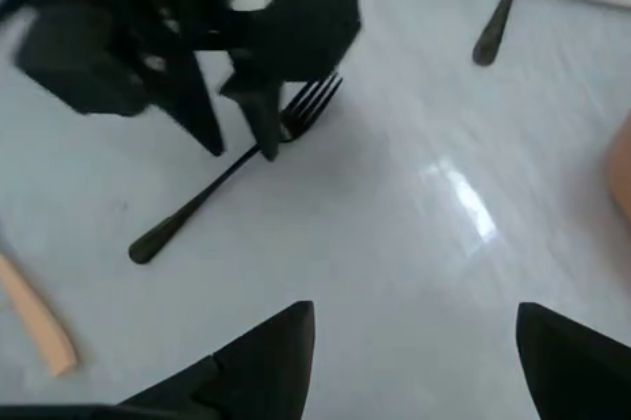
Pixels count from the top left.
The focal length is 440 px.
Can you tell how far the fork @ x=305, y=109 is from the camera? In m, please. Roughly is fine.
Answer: Around 0.32m
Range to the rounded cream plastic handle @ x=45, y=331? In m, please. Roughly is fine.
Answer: Around 0.31m
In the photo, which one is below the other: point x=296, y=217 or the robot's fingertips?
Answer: The robot's fingertips
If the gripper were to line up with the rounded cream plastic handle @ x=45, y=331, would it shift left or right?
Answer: Left
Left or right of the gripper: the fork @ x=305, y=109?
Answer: Left
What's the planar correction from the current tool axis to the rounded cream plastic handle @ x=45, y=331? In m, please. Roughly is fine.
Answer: 0.25m left / 0.11m down
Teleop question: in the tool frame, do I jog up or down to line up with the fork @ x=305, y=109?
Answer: Up
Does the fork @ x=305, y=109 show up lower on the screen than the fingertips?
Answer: No
